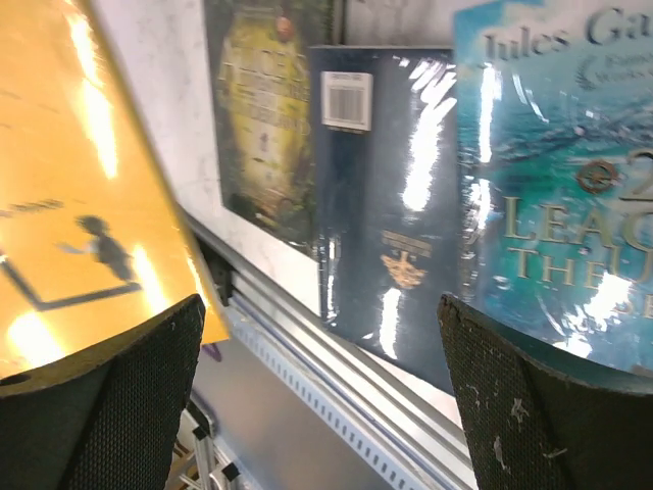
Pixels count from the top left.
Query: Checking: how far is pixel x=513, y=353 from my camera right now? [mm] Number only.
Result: 89
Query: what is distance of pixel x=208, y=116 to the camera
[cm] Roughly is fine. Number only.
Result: 41
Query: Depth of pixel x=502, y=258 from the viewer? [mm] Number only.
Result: 184
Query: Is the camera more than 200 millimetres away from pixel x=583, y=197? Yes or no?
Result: No.
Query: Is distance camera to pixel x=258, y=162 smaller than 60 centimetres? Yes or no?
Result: Yes.
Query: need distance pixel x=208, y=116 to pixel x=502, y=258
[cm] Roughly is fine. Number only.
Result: 34
